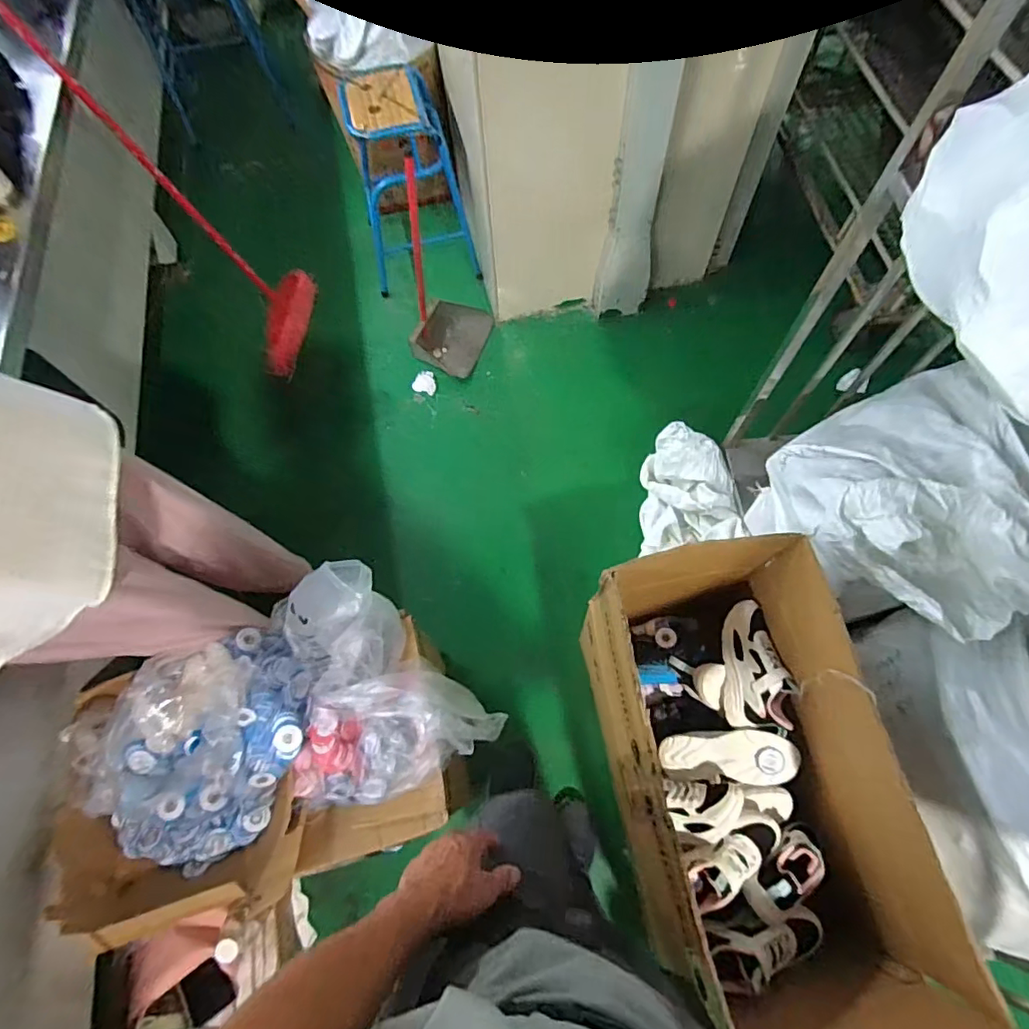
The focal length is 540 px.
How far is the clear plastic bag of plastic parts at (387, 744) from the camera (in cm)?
98.8
